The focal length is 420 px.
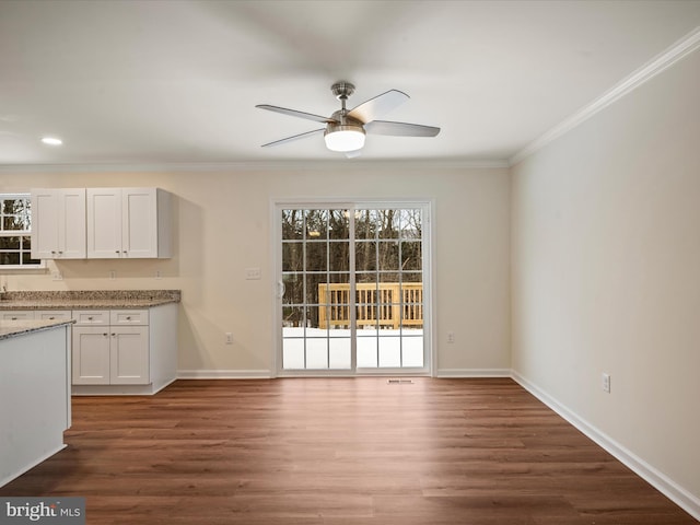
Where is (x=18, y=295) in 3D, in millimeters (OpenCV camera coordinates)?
(-3712, 373, 4660)

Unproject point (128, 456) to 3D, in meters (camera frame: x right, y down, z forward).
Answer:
(-1.48, 1.29, 2.78)

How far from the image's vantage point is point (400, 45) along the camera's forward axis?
2.18 m

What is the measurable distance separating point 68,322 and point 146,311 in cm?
117

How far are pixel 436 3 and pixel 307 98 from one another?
1.27 meters

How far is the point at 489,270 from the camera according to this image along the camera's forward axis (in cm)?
468

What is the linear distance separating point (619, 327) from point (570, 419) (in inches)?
40.4

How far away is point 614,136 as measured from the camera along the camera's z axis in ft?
9.11

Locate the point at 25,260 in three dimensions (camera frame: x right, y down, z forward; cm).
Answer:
(-368, -2, 473)

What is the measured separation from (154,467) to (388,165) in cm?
356

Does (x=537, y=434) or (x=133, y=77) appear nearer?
(x=133, y=77)

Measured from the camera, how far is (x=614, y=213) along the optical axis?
2.78m

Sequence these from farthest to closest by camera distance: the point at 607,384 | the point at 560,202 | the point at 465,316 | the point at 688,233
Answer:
1. the point at 465,316
2. the point at 560,202
3. the point at 607,384
4. the point at 688,233

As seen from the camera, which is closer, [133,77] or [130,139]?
[133,77]

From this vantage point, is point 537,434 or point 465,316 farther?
point 465,316

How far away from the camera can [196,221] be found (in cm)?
470

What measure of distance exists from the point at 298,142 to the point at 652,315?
9.95 ft

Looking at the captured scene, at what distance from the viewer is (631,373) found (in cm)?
261

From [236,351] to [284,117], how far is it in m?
2.69

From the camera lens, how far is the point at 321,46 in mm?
2191

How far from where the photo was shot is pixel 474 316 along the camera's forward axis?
184 inches

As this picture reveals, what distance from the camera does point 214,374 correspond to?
184 inches

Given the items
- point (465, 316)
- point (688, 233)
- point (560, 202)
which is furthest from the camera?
point (465, 316)
